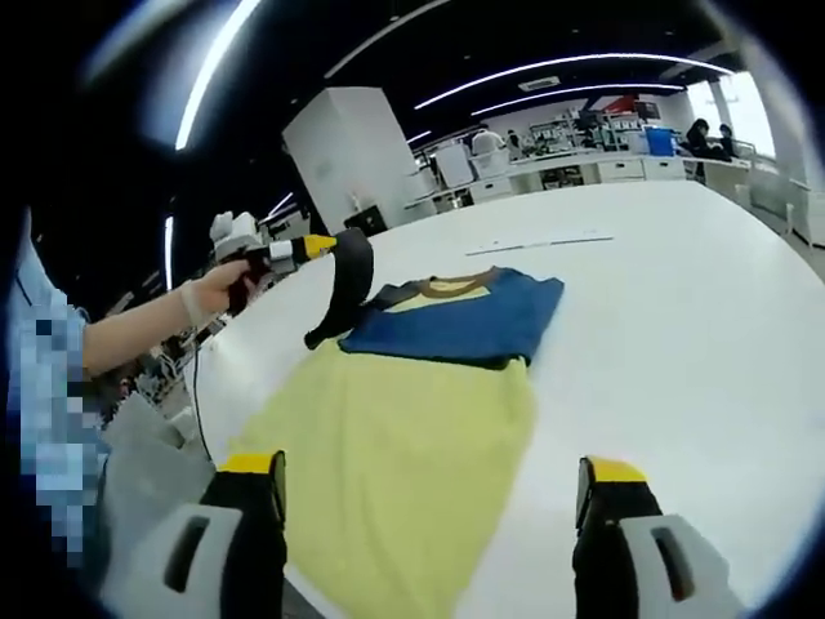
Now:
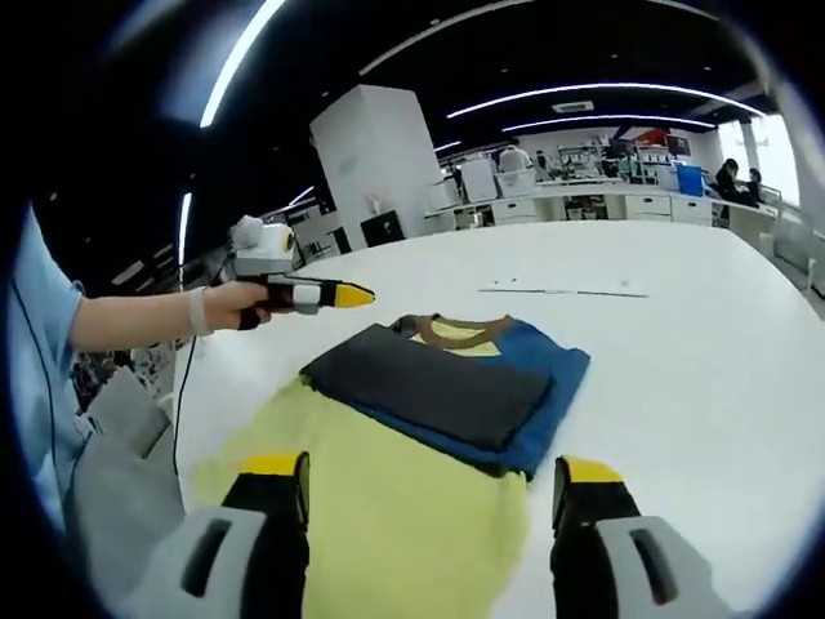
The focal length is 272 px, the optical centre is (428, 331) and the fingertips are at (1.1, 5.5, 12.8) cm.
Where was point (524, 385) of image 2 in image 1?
[512, 308]
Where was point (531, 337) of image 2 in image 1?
[515, 278]
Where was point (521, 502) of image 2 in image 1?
[523, 385]
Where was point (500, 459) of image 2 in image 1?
[501, 354]
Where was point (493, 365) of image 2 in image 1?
[485, 300]
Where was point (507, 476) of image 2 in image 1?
[509, 365]
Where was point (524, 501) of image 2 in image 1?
[525, 383]
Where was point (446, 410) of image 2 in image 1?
[451, 335]
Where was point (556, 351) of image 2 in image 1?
[536, 284]
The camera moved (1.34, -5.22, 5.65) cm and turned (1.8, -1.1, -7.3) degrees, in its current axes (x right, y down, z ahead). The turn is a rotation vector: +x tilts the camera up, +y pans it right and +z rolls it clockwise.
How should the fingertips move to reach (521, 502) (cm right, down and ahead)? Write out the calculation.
Same point in image 1: (523, 385)
Lens distortion: too large to triangulate
Depth ≈ 14.1 cm
Right of the camera ≈ 5.9 cm
Down from the camera ≈ 10.9 cm
From the fingertips = (right, down, depth) - fingertips = (5.9, 10.9, 14.1) - (1.1, 5.5, 12.8) = (4.8, 5.4, 1.3) cm
Between the fingers? no
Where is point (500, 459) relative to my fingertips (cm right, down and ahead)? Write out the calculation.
Same point in image 1: (501, 354)
Lens distortion: too large to triangulate
Depth ≈ 17.1 cm
Right of the camera ≈ 5.1 cm
Down from the camera ≈ 9.0 cm
From the fingertips = (right, down, depth) - fingertips = (5.1, 9.0, 17.1) - (1.1, 5.5, 12.8) = (4.0, 3.5, 4.3) cm
Between the fingers? no
